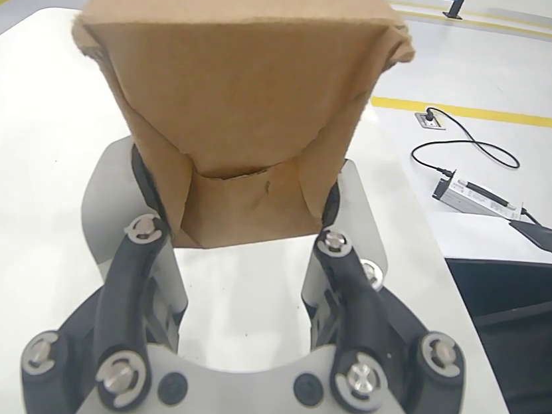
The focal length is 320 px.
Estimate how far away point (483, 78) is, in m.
1.966
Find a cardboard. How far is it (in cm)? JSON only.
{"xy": [241, 58], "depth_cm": 6.5}
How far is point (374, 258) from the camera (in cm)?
8.9
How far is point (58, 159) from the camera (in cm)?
31.7
